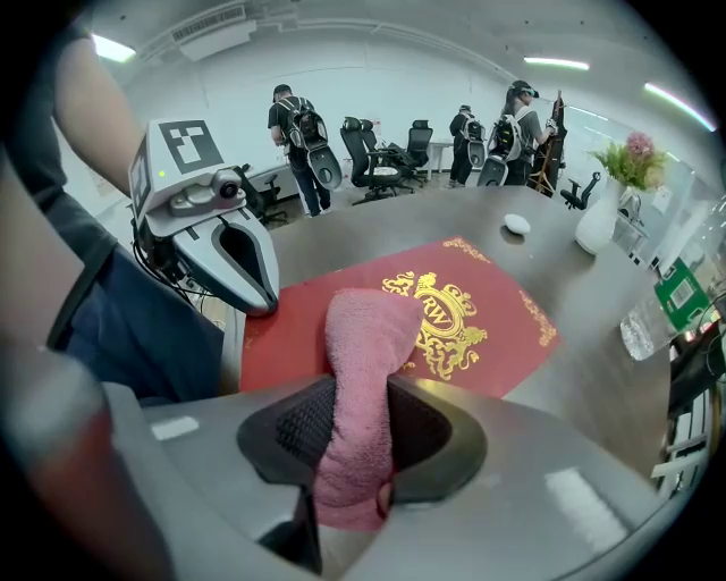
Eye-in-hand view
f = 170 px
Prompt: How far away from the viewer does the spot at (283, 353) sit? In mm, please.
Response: 127 mm

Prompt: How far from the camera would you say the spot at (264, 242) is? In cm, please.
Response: 16.1 cm

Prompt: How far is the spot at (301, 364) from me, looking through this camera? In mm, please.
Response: 121 mm

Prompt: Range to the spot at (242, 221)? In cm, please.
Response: 14.6 cm

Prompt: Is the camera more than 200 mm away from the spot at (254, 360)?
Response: no

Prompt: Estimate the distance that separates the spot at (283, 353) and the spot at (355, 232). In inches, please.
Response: 10.5 in

